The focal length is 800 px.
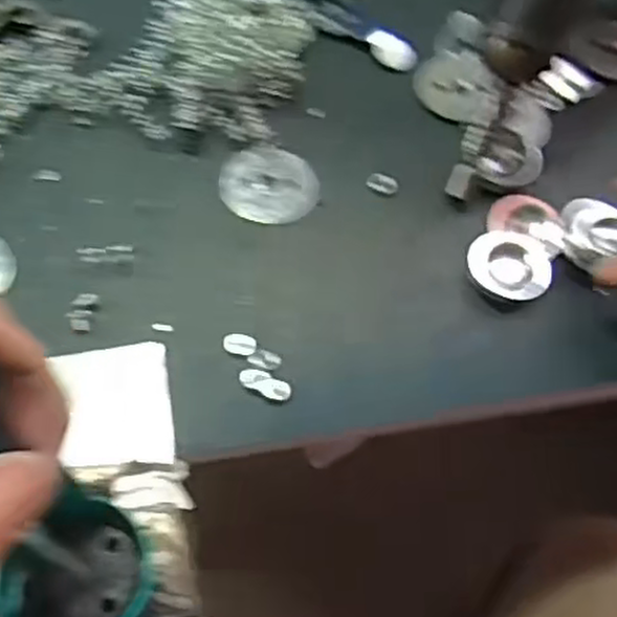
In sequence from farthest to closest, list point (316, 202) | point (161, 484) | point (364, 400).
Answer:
point (316, 202), point (364, 400), point (161, 484)

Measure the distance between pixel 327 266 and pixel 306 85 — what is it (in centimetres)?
11.7

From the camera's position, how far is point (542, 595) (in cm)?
51.4

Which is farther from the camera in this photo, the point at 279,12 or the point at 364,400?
the point at 279,12

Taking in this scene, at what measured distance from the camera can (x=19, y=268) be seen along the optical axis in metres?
0.398

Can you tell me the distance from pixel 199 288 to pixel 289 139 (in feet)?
0.337

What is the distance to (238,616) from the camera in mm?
831

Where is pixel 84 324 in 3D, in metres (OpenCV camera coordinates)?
(-0.108, 0.008, 0.383)

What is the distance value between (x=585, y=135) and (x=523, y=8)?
97mm

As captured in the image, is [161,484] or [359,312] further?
[359,312]

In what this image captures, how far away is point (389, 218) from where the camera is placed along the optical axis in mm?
420

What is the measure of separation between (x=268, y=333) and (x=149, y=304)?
6.1 centimetres

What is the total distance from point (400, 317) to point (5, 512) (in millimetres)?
257

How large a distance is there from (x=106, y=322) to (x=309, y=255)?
107 mm

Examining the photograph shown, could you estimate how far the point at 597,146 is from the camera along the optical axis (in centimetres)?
44.9

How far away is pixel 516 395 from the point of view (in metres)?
0.398

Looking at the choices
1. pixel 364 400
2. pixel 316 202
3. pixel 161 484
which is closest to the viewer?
pixel 161 484

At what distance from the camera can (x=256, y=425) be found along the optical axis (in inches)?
14.55

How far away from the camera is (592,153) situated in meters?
0.447

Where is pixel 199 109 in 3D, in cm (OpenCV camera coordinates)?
(-5.8, -10.5, 42.3)

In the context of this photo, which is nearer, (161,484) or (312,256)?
(161,484)

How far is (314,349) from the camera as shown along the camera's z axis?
0.387 metres

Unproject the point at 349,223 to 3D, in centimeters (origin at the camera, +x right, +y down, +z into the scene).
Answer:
(2.1, -4.5, 42.0)
